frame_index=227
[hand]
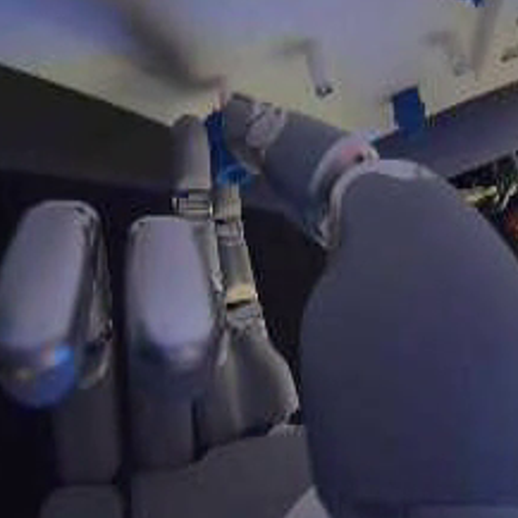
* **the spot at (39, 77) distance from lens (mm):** 94
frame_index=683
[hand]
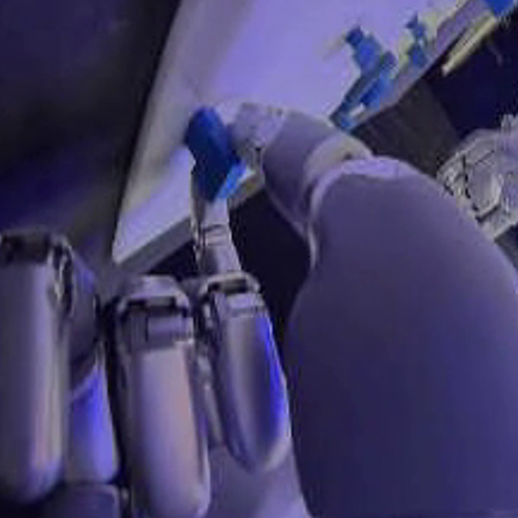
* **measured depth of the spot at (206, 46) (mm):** 80
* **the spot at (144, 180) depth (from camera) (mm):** 129
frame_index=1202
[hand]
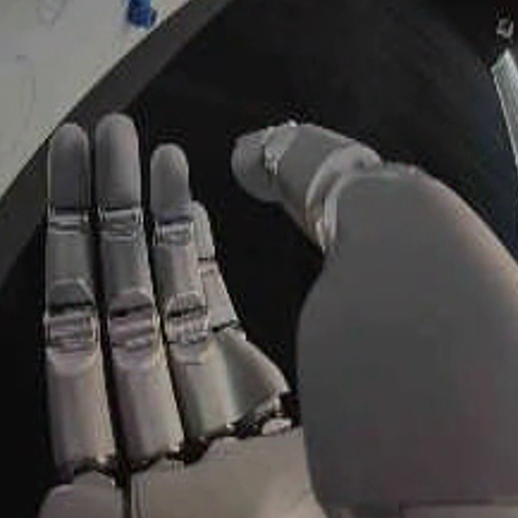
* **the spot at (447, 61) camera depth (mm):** 1605
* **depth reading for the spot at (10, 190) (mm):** 198
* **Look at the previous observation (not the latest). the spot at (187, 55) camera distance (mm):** 85
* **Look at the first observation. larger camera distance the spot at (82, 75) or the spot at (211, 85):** spot at (211, 85)
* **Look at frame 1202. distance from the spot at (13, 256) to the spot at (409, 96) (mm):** 1453
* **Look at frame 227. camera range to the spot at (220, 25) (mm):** 101
